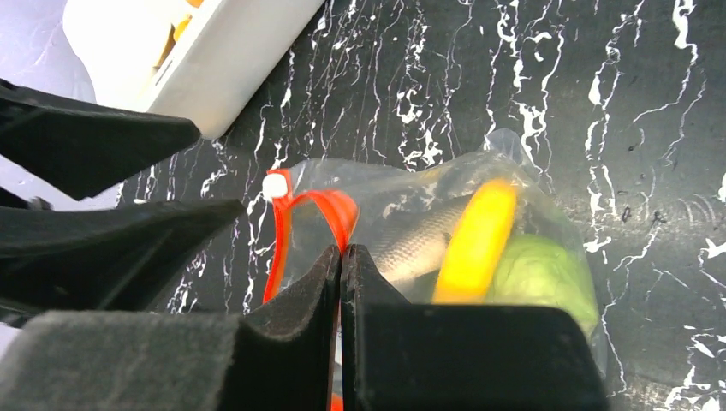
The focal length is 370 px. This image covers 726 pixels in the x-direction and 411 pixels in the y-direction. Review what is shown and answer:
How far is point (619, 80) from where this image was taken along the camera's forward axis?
0.325 meters

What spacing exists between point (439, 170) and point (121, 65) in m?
0.511

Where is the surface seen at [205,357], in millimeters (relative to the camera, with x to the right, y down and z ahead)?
(-14, 13, 33)

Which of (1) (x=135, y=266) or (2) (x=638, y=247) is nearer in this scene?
(1) (x=135, y=266)

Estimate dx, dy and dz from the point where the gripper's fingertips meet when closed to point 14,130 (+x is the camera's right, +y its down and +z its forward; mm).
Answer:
(-146, -52, 14)

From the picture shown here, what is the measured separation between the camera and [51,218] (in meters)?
0.126

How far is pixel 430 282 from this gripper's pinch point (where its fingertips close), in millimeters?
160

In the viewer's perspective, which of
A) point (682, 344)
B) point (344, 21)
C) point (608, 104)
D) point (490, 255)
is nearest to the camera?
point (490, 255)

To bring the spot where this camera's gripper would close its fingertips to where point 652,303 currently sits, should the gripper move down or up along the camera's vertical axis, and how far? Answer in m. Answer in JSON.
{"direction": "down", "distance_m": 0.059}

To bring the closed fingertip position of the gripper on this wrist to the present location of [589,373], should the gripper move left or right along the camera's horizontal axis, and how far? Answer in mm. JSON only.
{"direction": "right", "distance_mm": 28}

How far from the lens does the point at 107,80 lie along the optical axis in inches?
19.63

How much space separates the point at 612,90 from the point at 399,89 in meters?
0.210

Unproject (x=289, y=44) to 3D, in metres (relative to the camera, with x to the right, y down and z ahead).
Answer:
(-0.102, -0.228, 0.511)

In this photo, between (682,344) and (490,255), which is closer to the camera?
(490,255)

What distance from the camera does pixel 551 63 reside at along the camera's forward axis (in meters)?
0.354

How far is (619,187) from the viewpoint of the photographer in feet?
1.034

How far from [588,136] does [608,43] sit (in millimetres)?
87

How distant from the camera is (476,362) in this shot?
3.2 centimetres

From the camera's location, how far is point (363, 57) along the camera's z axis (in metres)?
0.461

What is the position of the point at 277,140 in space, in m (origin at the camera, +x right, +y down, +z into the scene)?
(-0.118, -0.095, 0.513)

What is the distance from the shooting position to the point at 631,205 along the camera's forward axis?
310 mm

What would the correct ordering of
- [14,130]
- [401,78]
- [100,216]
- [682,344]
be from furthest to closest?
[401,78]
[682,344]
[14,130]
[100,216]

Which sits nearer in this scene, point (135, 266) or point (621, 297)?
point (135, 266)

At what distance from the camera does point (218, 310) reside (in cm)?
52.7

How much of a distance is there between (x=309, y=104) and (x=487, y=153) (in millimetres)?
246

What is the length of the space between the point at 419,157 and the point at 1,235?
349mm

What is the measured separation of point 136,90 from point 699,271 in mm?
681
